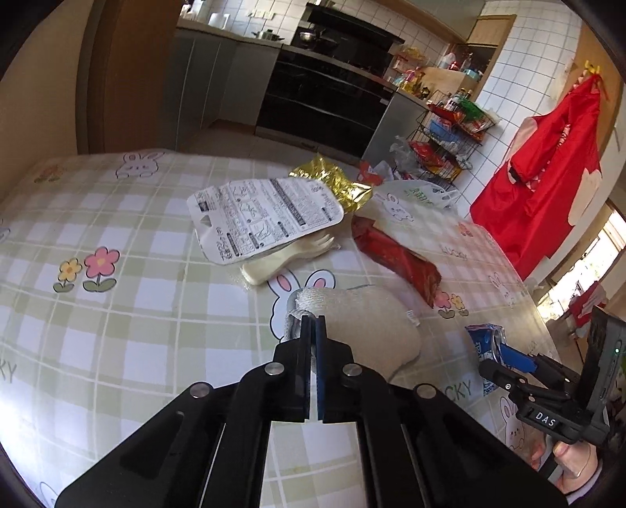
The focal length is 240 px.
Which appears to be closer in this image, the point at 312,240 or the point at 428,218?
the point at 312,240

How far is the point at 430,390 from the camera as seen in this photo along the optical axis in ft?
0.21

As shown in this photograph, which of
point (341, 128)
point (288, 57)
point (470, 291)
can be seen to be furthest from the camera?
point (341, 128)

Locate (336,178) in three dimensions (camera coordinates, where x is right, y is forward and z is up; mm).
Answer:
(37, 330, 116)

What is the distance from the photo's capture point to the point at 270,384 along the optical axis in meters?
0.07

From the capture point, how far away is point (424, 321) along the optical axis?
0.26 m

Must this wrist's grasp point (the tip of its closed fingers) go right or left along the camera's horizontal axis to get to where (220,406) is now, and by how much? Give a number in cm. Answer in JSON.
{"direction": "left", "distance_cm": 3.0}

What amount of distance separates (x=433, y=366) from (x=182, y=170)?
416 mm

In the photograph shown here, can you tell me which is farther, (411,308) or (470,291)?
(470,291)

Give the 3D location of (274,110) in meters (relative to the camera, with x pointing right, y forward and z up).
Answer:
(-0.284, 1.585, 1.149)

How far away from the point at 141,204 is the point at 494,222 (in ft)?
3.79

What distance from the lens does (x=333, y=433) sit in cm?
14.7

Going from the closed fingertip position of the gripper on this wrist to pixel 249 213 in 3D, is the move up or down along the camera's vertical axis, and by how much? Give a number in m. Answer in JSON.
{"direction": "up", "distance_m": 0.087}

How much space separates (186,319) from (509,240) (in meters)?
1.03

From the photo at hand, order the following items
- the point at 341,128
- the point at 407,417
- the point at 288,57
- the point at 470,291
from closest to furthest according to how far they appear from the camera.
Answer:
the point at 407,417 → the point at 470,291 → the point at 288,57 → the point at 341,128

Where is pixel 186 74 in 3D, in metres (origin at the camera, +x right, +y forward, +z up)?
(-0.585, 0.759, 0.869)

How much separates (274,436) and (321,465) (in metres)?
0.04

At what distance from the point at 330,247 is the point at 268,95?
1.75 metres

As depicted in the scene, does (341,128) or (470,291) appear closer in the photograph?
(470,291)

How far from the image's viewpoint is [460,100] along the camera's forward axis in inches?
39.53

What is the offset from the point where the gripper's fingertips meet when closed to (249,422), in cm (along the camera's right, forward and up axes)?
(-1.6, -7.8, -0.9)

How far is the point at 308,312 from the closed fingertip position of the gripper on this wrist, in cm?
2.4

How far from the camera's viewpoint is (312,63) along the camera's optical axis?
1300mm

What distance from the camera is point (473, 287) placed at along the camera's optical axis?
1.192 ft

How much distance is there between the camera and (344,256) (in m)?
0.29

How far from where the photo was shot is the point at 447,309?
0.29 metres

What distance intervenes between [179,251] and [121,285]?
0.07 m
